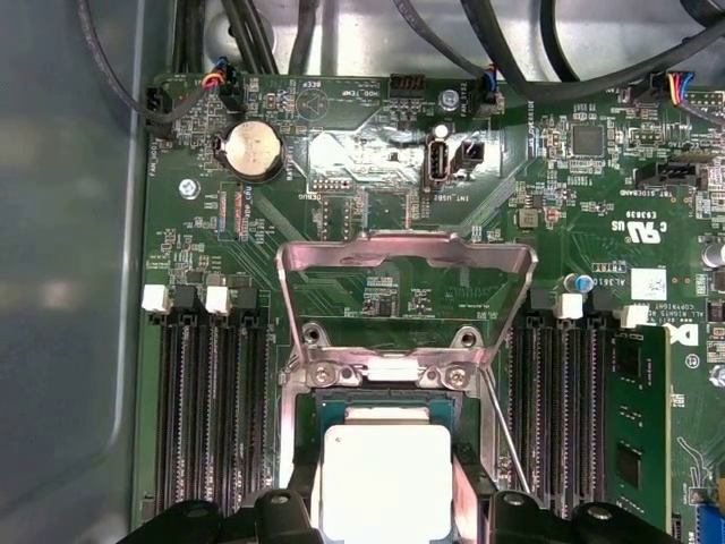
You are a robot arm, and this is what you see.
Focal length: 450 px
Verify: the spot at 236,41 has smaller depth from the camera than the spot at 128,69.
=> No.
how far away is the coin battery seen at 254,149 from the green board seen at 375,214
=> About 4.9 centimetres.
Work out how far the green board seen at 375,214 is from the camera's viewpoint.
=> About 16.4 centimetres.
